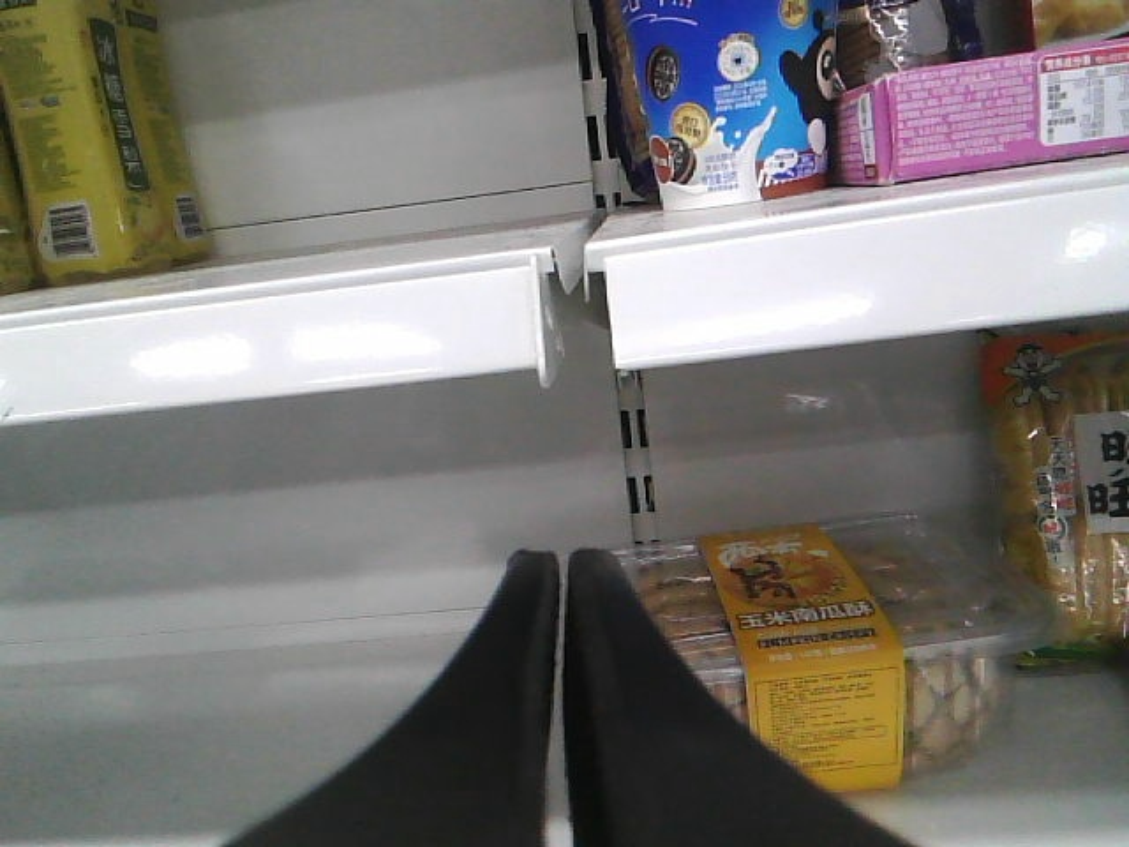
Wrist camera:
<question>So how far away from us is the yellow label in this picture?</question>
<answer>about 39.7 centimeters</answer>
<question>In this image, is the yellow label narrower than 20 centimeters? Answer yes or no.</question>
<answer>yes</answer>
<question>How far back from the lens is the pink box?</question>
<answer>about 27.9 centimeters</answer>
<question>what is distance between the pink box and the blue cup-shaped snack pack</question>
<answer>about 8.7 centimeters</answer>
